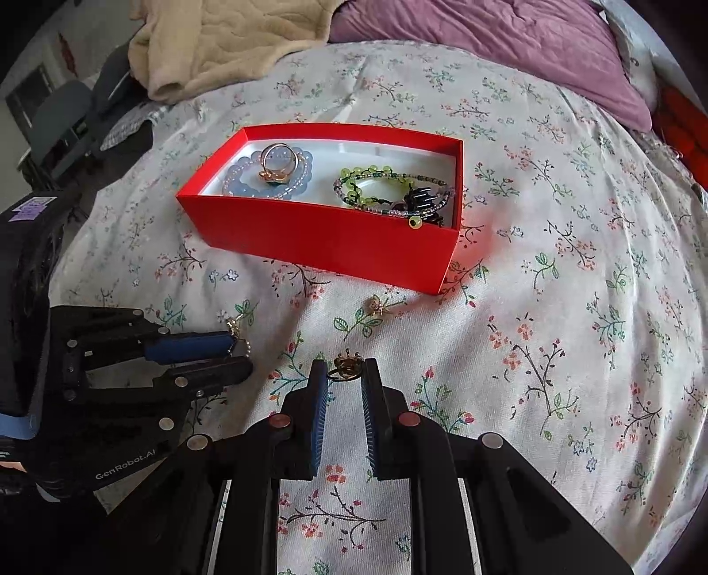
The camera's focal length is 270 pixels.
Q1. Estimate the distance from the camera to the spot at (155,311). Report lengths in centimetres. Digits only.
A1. 17.5

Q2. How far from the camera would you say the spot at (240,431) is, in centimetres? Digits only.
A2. 12.9

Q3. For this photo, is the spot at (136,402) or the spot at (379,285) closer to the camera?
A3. spot at (136,402)

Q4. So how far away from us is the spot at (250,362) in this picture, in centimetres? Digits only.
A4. 15.1

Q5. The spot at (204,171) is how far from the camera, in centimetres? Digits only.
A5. 16.8

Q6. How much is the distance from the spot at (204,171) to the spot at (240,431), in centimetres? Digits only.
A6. 18.0

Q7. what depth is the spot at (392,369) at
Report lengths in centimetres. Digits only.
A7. 14.2

